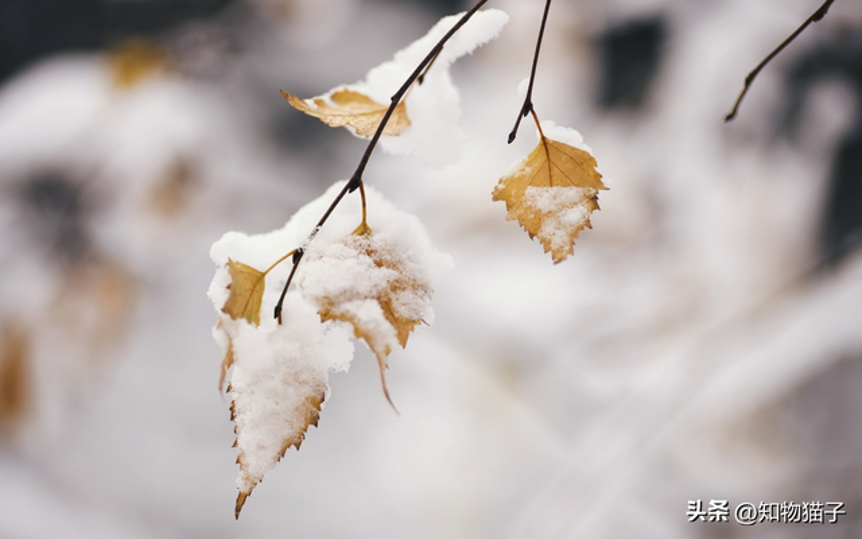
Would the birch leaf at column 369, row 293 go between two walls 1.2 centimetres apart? No.
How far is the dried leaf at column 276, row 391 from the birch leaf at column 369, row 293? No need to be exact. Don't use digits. Three centimetres.
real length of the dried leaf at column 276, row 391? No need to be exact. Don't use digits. Six centimetres.
